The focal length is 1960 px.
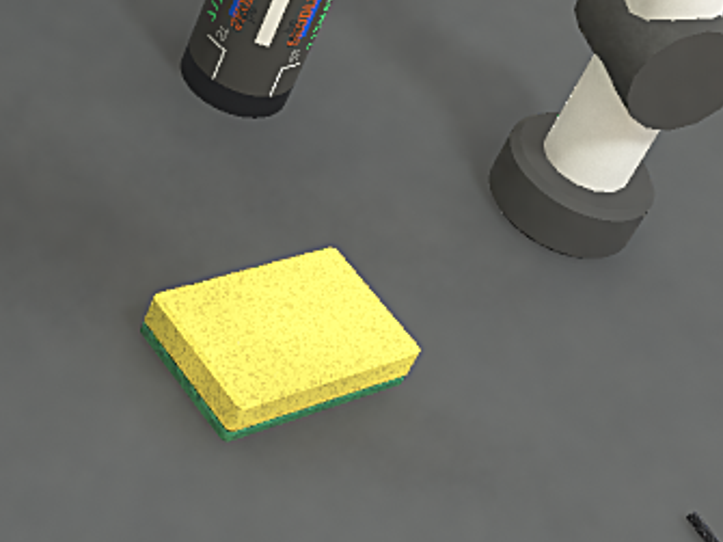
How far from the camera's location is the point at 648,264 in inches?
41.25

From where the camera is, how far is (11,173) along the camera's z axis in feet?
2.987

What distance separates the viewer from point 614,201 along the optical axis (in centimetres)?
101.4

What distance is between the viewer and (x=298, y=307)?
34.67 inches

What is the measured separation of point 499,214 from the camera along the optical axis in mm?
1030

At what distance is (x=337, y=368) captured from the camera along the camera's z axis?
862 mm

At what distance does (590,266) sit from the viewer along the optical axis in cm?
102.7

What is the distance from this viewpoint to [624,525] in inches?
35.26
